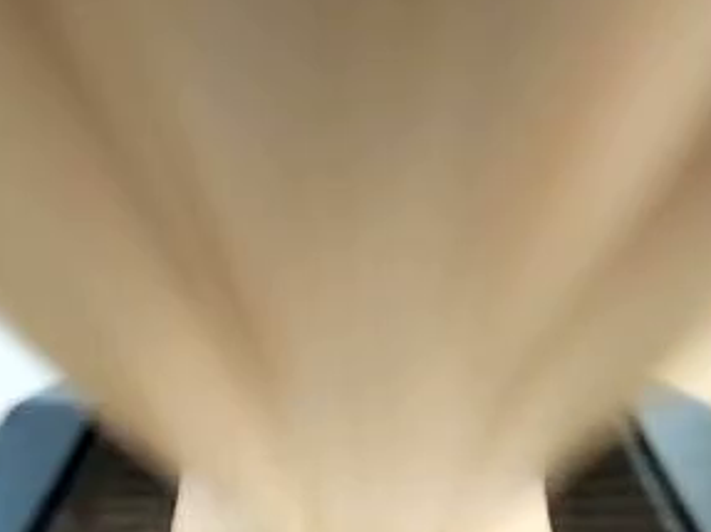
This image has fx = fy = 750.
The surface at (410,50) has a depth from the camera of 63 millimeters.
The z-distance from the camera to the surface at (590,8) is 62 millimeters.
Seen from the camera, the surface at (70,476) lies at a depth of 60 millimeters.
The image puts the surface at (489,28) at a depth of 62 millimeters.
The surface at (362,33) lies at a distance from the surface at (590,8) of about 18 millimeters.
